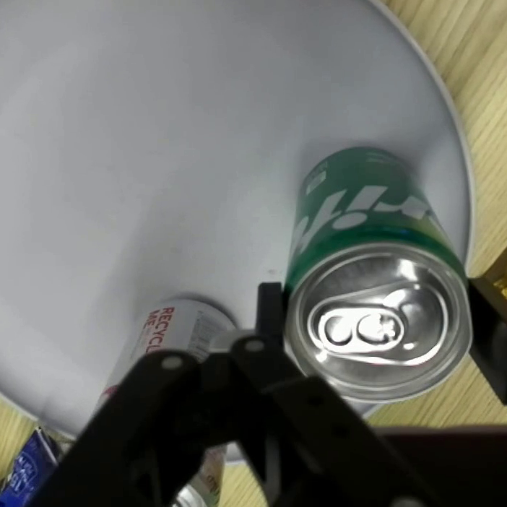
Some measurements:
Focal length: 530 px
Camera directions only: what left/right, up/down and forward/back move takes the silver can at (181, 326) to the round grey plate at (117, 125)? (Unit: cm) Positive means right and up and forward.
-2.7, +9.0, -0.7
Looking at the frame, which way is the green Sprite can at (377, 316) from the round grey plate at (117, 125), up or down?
down
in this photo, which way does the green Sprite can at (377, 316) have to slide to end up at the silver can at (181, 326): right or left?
left
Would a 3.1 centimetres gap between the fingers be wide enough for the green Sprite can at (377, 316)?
No
